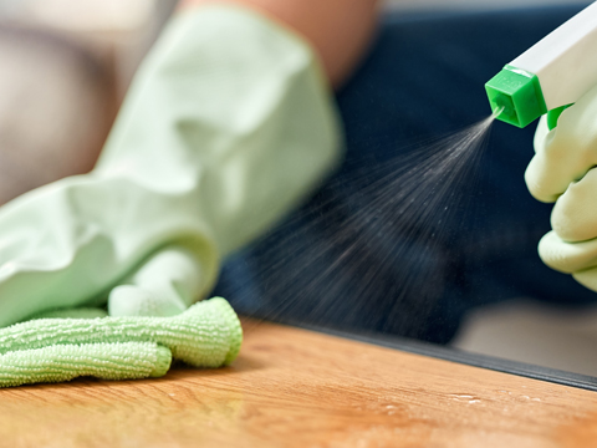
**How far away from the viewer does the green spray nozzle near [515, 96] sit?
[A] 19.7 cm
[B] 34.3 cm**
B

**How wide should I open the fingers to get around the green spray nozzle near [515, 96]?
[A] 2.0 cm
[B] 3.6 cm**
A

